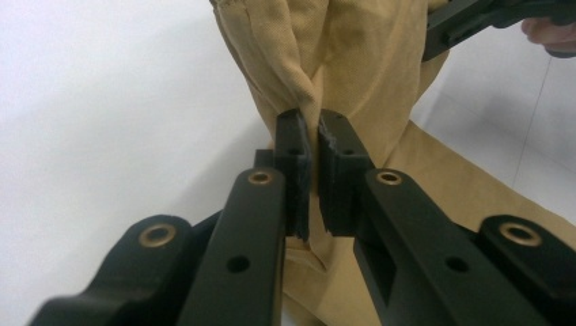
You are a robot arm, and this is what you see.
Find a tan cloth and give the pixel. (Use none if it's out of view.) [360, 61]
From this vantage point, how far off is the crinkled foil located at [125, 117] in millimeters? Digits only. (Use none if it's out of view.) none
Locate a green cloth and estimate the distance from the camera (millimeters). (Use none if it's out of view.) none
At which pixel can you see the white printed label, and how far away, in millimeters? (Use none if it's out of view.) none
